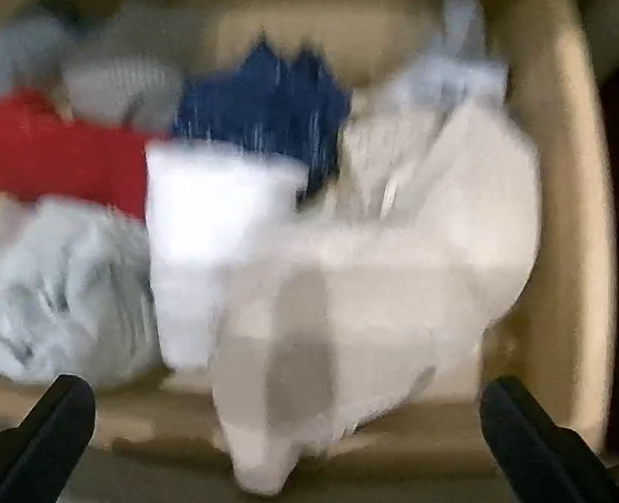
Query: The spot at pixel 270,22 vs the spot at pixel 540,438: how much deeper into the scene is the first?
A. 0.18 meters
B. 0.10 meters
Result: A. 0.18 meters
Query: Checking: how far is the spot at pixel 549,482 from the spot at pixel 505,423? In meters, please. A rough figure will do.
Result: 0.02 meters.
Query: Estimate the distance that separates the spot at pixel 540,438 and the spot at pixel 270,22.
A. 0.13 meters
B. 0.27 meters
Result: B. 0.27 meters
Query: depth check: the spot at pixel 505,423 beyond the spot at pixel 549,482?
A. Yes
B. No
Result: A. Yes
